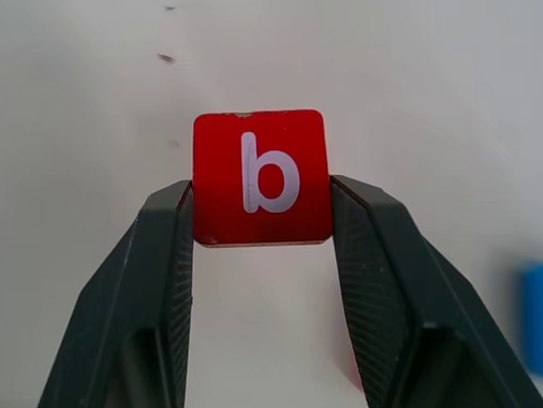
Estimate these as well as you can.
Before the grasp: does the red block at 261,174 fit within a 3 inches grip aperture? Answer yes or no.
Yes
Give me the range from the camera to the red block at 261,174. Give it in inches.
3.9 inches
